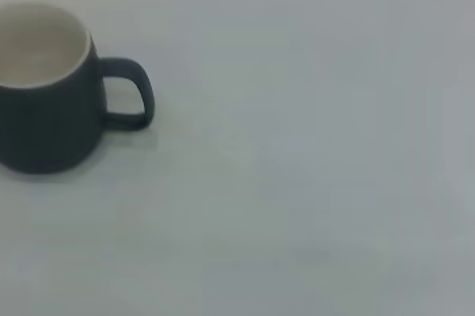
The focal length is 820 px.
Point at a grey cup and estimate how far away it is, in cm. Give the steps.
Location: (31, 91)
Edge pixels: (5, 5), (88, 155)
Span in pixels = sqrt((88 - 5)**2 + (155 - 5)**2) = 171 px
Actual span ~ 11.4 cm
Distance from the camera = focal length * actual span / span in pixels = 820 * 11.4 / 171 = 54.7 cm
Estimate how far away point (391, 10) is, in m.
0.689
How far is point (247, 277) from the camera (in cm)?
55.1
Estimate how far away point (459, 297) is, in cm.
54.7
